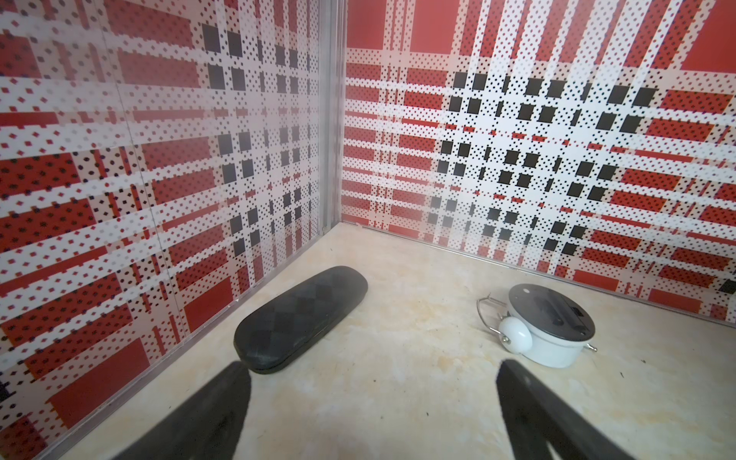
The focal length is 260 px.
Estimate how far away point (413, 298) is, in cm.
36.1
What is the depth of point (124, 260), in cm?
24.6
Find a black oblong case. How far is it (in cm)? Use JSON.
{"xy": [280, 331], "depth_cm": 25.7}
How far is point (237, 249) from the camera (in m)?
0.377
